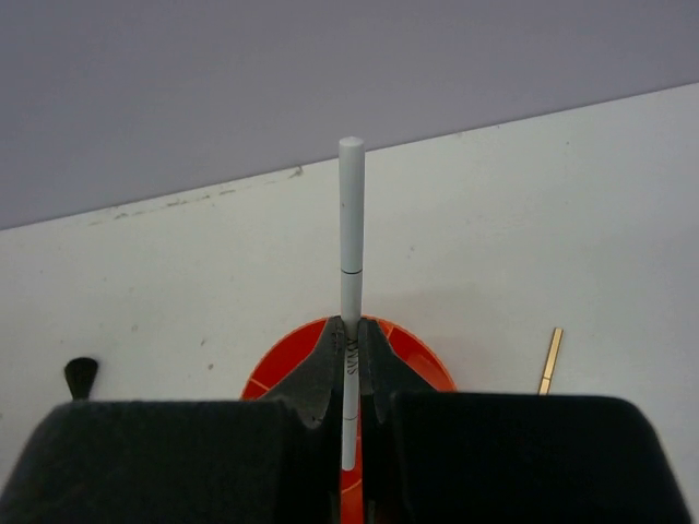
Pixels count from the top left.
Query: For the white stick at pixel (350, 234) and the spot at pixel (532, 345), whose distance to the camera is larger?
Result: the spot at pixel (532, 345)
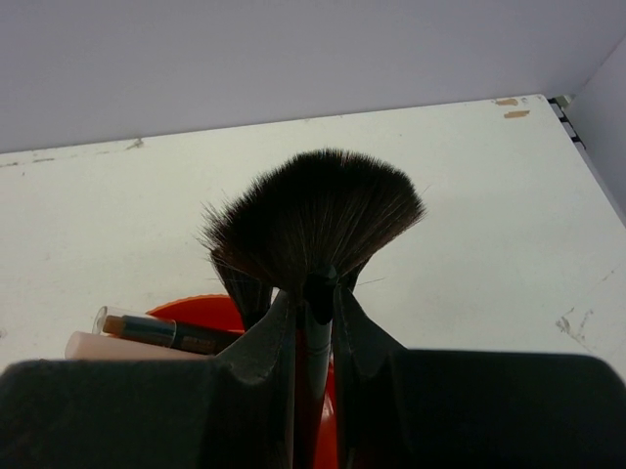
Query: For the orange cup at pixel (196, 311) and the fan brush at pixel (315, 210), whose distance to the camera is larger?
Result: the orange cup
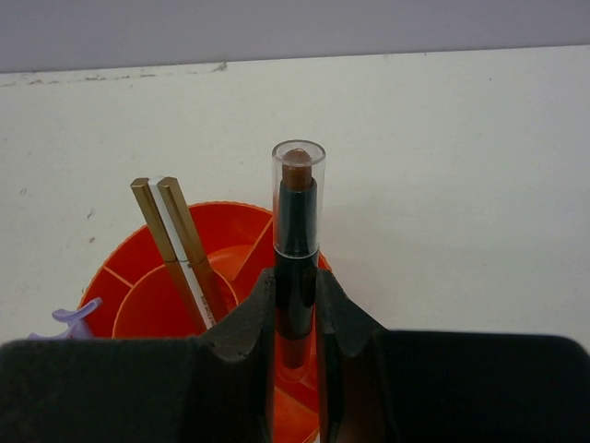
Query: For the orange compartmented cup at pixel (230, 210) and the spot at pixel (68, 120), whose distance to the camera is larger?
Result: the spot at pixel (68, 120)
